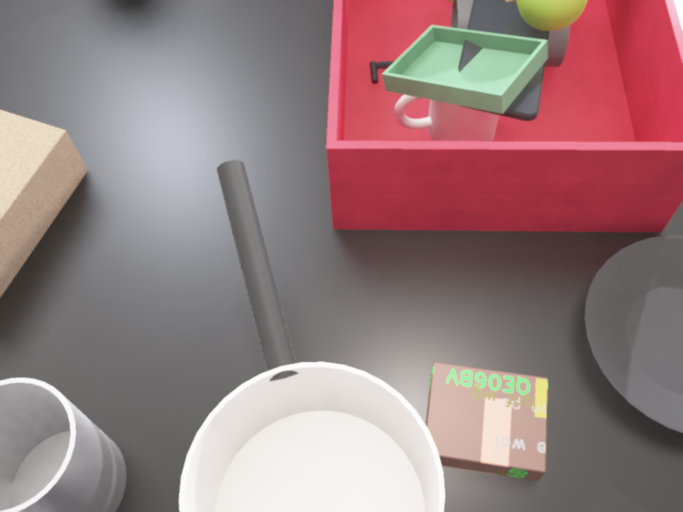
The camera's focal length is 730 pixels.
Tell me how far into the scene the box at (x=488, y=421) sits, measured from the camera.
Depth: 55.4 cm.

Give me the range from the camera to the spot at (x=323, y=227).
Roughly 67.9 cm from the viewpoint.

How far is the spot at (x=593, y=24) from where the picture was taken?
I'd estimate 79.5 cm.

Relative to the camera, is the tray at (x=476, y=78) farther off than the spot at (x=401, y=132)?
no

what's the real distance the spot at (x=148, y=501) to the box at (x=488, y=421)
The distance is about 26.8 cm.

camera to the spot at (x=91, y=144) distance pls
Approximately 73.6 cm.

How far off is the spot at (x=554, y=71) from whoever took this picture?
It's 76.2 cm away.

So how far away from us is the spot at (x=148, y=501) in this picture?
56.0 cm or so.

